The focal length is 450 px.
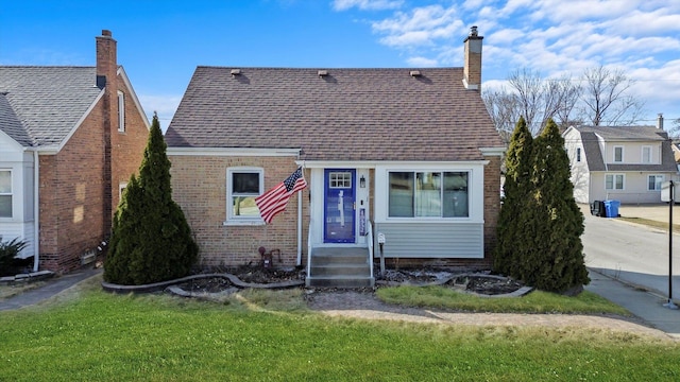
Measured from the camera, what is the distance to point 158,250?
33.8ft

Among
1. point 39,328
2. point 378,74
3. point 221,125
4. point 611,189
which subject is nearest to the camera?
point 39,328

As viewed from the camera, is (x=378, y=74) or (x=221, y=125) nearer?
(x=221, y=125)

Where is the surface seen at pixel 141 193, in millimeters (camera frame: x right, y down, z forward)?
(-4650, 62, 10461)

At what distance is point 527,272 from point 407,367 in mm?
5632

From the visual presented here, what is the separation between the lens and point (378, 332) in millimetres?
7309

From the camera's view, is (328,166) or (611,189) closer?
(328,166)

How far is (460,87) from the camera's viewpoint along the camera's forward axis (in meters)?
14.5

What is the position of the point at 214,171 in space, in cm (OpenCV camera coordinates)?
(-339, -53, 1202)

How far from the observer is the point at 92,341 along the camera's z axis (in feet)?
22.1

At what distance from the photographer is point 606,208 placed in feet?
97.7

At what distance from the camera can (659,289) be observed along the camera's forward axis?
1098 cm

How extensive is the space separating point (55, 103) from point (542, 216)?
14165 millimetres

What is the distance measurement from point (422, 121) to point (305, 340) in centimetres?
823

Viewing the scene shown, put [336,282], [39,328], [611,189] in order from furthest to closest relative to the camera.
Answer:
[611,189] > [336,282] > [39,328]

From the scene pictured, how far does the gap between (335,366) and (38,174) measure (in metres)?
10.3

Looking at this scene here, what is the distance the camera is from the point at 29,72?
15.4m

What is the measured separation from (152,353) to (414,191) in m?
7.79

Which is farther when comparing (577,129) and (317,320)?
(577,129)

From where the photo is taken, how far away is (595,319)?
8320 mm

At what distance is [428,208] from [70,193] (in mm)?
10076

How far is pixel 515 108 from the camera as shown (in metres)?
45.5

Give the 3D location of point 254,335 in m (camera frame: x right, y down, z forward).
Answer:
(-1.35, 2.29, 7.04)
